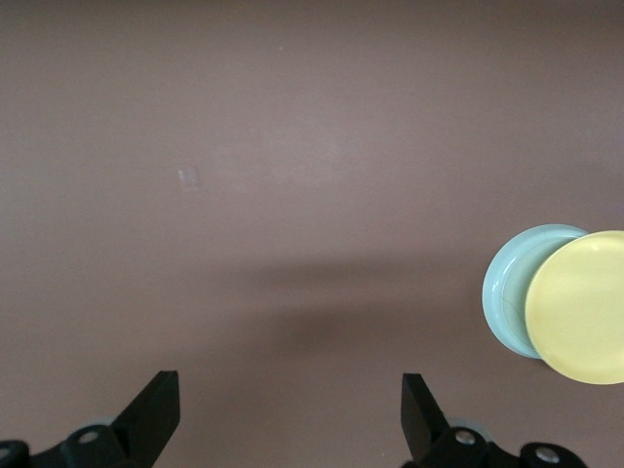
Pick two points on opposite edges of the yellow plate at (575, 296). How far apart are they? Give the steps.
Real size ≈ 15.3 cm
Edges: (574, 240), (574, 379)
Apparent size = 379 − 240 = 139 px
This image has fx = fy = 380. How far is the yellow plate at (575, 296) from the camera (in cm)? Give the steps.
Depth = focal length × real size ÷ apparent size = 380 × 15.3 ÷ 139 = 41.8 cm
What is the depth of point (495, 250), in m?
0.48
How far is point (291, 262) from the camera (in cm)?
48.6
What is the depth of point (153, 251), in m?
0.48
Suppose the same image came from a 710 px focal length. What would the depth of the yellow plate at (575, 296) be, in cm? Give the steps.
Depth = focal length × real size ÷ apparent size = 710 × 15.3 ÷ 139 = 78.2 cm
